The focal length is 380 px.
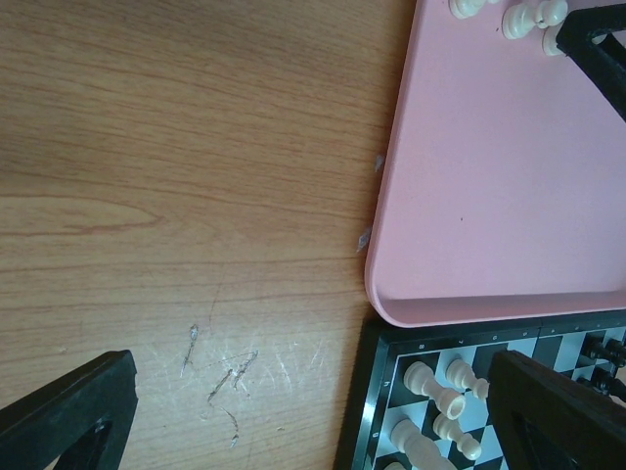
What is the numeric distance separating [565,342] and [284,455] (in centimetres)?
22.5

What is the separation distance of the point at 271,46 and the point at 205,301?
10.8 cm

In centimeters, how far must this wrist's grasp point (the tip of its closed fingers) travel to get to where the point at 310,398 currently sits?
12.1

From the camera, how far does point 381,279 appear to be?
204 millimetres

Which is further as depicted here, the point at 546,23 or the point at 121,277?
the point at 546,23

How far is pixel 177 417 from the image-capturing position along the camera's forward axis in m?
0.172

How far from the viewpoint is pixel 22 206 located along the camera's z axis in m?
0.127

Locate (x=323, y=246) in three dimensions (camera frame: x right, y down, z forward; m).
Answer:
(0.007, 0.004, 0.185)

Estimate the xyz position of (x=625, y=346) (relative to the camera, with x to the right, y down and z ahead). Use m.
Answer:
(0.275, 0.095, 0.329)

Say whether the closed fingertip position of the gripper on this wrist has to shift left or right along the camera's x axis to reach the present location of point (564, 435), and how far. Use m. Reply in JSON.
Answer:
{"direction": "right", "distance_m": 0.045}

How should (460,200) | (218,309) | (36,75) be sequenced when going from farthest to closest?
(460,200) > (218,309) > (36,75)

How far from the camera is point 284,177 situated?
0.167 m

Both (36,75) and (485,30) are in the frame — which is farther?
(485,30)

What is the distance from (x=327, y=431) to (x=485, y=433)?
125 millimetres

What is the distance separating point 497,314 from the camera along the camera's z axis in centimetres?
23.9

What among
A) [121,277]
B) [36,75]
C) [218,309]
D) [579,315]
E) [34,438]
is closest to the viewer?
[34,438]

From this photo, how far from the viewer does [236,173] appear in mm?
158

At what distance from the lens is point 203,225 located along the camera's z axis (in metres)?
0.157

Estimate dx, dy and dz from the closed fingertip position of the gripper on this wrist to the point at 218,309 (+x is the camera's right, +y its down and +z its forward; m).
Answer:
(-0.041, -0.002, 0.073)

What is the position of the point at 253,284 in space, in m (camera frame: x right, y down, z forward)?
(-0.025, 0.021, 0.173)

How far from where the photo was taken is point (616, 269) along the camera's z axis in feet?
1.047

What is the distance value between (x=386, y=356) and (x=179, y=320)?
0.352 ft

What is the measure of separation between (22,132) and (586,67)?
250 millimetres

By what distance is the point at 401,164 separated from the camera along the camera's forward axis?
191 millimetres

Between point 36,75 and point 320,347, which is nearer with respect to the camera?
point 36,75

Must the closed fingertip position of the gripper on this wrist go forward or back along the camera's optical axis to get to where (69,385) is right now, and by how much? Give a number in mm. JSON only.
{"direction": "back", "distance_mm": 24}

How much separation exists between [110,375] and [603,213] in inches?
13.40
